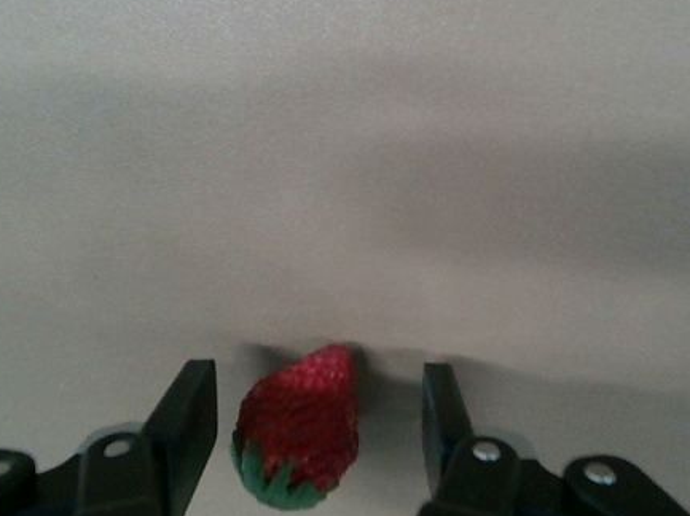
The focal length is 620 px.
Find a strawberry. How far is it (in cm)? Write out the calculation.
Pixel: (297, 433)
Edges: (291, 365), (298, 508)
Size in the image = √((298 - 291)² + (508 - 365)²) = 143 px
Physical size ≈ 3.3 cm
Distance = focal length · physical size / size in the image = 620 · 3.3 / 143 = 14.3 cm
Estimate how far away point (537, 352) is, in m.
0.16
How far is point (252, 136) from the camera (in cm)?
15.9
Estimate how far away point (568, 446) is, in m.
0.16
